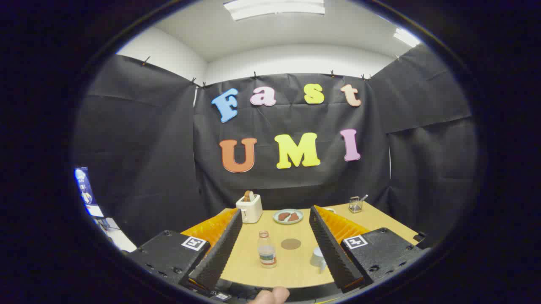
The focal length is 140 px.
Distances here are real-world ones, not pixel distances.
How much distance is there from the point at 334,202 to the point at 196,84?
1938 millimetres

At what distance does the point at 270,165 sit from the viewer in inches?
42.73

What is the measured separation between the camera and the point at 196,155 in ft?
3.632

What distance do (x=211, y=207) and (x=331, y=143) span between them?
123.3 centimetres

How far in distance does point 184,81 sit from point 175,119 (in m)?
0.518

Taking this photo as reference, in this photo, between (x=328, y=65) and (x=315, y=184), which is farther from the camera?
(x=328, y=65)

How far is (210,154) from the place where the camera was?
111.5 centimetres

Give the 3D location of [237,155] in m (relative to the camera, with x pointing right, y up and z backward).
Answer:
(-0.305, 0.017, -1.110)

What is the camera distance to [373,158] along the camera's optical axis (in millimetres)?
1019

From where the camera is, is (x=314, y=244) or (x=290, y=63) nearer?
(x=314, y=244)

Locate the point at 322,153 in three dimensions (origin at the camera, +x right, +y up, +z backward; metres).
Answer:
(0.384, 0.040, -1.070)

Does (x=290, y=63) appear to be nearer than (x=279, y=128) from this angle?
No

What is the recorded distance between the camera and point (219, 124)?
115.9cm

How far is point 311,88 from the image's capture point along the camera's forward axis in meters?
1.135

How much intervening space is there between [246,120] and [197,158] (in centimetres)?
58.2

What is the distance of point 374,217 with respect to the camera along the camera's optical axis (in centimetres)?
61.6

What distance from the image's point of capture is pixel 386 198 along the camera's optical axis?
96.2 cm

